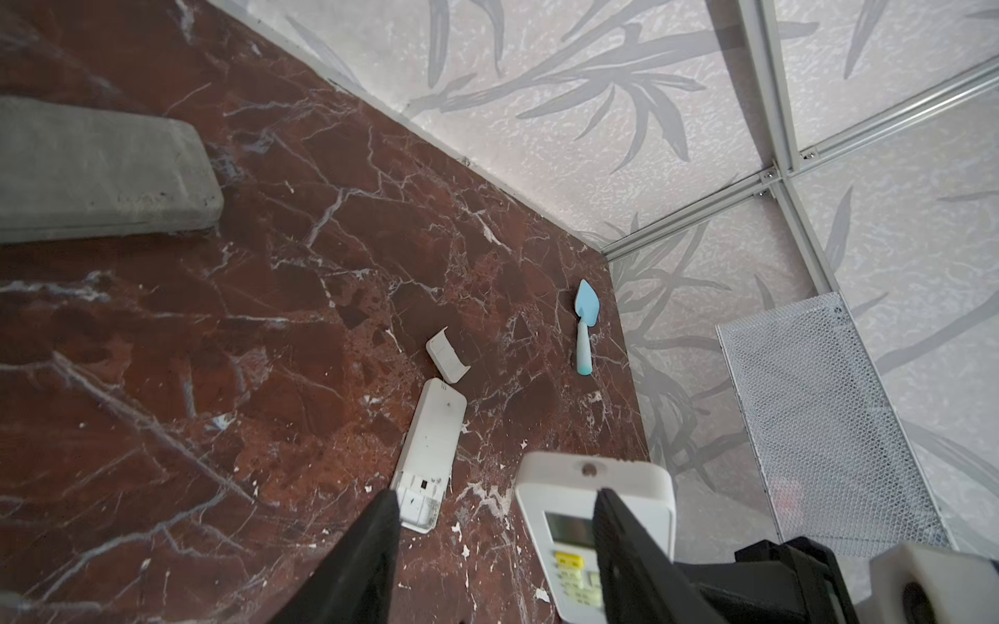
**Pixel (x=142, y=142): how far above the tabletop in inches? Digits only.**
1.4

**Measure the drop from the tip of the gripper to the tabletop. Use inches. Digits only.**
9.6

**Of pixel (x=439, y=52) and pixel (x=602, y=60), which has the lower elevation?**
pixel (x=439, y=52)

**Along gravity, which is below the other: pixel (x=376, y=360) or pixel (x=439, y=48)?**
pixel (x=376, y=360)

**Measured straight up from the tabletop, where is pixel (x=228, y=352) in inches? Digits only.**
0.0

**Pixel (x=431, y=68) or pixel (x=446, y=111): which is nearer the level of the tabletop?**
pixel (x=446, y=111)

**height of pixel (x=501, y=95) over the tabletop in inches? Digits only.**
3.8

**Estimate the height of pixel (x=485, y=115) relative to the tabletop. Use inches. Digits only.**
2.3

